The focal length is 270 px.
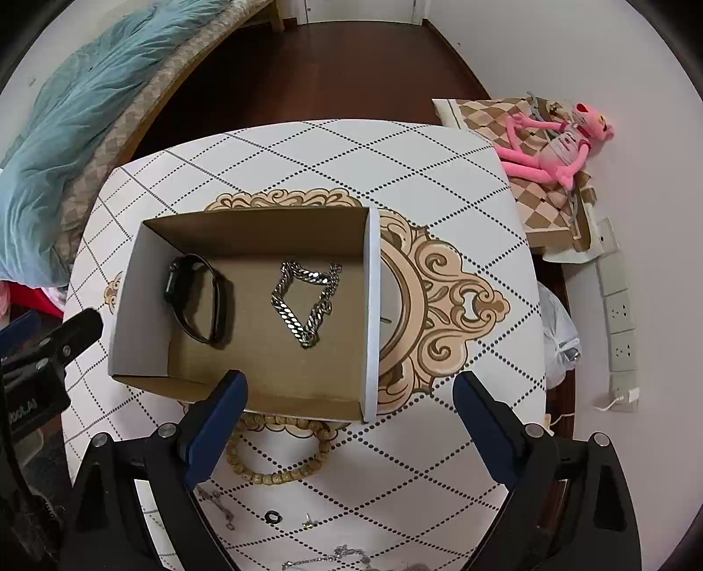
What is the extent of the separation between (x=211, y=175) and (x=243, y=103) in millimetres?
1042

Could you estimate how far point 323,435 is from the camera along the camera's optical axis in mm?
180

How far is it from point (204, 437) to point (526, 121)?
816mm

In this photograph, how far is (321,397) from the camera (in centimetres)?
19.1

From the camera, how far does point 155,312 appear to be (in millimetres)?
180

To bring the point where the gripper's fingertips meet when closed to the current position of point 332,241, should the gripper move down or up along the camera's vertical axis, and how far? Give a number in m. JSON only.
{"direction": "up", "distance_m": 0.078}

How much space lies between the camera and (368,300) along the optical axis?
13.8 centimetres

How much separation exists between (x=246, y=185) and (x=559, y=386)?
0.838 meters

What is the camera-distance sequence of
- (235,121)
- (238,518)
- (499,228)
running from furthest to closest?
(235,121), (499,228), (238,518)

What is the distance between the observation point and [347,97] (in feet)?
2.967

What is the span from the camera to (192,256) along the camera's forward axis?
0.640ft

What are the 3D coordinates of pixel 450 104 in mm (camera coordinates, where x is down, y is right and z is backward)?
(-534, 278, -567)

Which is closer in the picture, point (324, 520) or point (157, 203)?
point (324, 520)

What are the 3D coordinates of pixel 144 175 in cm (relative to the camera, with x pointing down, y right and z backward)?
(-16.5, -27.6, -25.9)

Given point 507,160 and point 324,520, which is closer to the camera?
point 324,520

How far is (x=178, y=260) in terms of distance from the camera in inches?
7.37

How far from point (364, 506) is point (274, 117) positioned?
1.172 metres

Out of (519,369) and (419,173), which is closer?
(519,369)

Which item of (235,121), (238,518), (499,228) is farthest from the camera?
(235,121)

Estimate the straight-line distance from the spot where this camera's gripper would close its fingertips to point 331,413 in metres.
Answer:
0.029

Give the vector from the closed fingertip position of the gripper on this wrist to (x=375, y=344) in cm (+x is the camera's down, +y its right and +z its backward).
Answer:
(-1.4, 1.2, -0.3)

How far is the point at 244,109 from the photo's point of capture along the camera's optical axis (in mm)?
899

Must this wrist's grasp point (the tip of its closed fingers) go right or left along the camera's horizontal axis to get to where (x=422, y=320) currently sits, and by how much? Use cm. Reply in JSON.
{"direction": "right", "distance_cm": 5.6}

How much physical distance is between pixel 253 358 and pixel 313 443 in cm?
8.1

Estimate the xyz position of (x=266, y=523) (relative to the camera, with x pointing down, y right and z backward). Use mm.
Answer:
(191, -71, -162)

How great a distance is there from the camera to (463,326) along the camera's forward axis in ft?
0.669

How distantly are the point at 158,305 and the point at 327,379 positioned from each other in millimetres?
152
